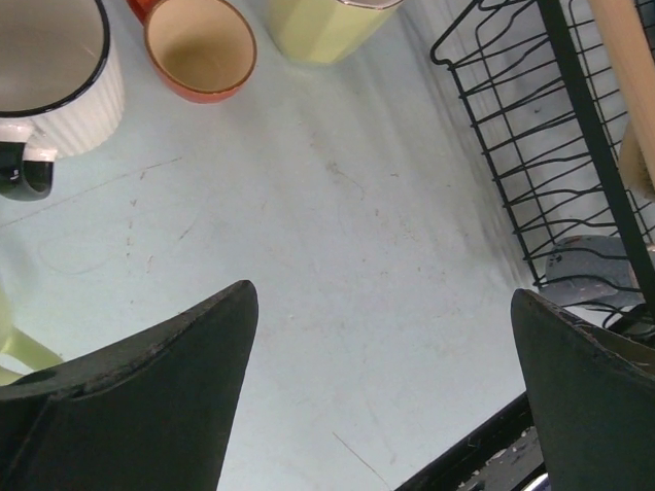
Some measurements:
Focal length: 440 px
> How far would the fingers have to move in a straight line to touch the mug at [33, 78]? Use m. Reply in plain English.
About 0.274 m straight-line.
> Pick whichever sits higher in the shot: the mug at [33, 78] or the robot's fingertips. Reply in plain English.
In the shot, the mug at [33, 78] appears higher than the robot's fingertips.
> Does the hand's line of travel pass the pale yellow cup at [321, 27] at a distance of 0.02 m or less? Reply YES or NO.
NO
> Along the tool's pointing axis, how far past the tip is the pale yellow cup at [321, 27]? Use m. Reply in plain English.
Around 0.201 m forward.
